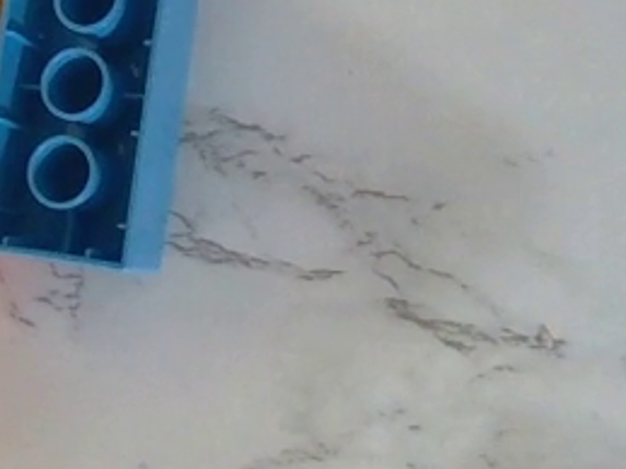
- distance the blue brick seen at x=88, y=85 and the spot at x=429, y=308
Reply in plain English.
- A string stretched from the blue brick seen at x=88, y=85 to the spot at x=429, y=308 would measure 7 cm.
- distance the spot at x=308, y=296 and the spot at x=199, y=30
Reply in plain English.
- The distance of the spot at x=308, y=296 from the spot at x=199, y=30 is about 6 cm.
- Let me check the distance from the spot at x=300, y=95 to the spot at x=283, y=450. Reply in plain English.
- The Euclidean distance from the spot at x=300, y=95 to the spot at x=283, y=450 measures 7 cm.
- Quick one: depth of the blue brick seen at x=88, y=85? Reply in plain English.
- The blue brick seen at x=88, y=85 lies at roughly 17 cm from the camera.
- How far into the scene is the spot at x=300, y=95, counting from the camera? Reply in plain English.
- The photo places the spot at x=300, y=95 at a depth of 18 cm.
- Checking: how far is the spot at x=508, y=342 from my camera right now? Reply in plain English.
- Relative to the camera, the spot at x=508, y=342 sits at a depth of 17 cm.
